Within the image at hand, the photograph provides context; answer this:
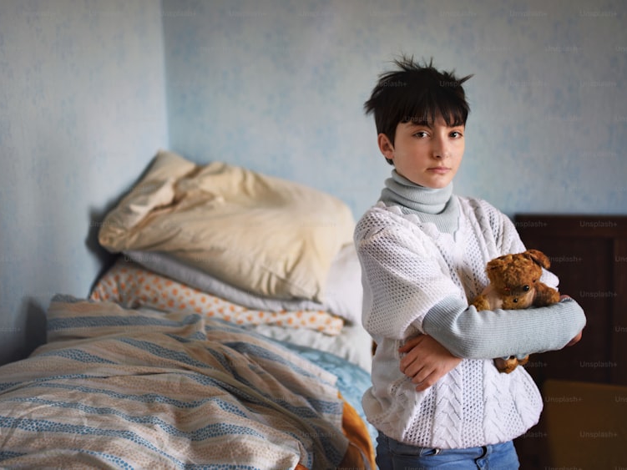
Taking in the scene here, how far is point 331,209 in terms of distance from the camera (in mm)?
2461

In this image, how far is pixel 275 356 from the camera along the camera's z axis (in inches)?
64.4

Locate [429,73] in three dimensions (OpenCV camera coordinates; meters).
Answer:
(0.21, -0.30, 1.30)

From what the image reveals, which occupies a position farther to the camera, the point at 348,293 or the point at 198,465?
the point at 348,293

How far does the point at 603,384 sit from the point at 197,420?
5.89 feet

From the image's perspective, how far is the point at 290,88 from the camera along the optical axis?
2737 mm

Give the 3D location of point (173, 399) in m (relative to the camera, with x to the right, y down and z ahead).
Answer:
(-0.28, 0.33, 1.40)

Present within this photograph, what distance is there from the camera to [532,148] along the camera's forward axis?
8.58 ft

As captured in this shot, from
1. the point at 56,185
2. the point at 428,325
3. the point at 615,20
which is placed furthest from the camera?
the point at 615,20

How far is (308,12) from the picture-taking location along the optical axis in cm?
268

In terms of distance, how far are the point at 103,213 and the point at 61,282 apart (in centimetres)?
34

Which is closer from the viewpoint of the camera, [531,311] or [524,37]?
[531,311]

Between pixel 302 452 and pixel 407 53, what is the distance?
177cm

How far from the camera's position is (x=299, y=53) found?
2.72 m

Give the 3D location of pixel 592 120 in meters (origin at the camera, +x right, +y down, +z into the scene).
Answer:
(1.00, -0.41, 2.56)

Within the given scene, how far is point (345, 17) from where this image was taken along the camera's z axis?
2667 millimetres

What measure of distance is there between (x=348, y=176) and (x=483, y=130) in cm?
54

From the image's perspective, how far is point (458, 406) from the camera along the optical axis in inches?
47.6

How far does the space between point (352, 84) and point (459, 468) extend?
1.80m

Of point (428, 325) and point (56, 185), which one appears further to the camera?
point (56, 185)

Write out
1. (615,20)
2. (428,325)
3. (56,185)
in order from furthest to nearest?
(615,20) > (56,185) > (428,325)

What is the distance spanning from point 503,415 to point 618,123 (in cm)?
168

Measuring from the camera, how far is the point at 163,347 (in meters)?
1.57
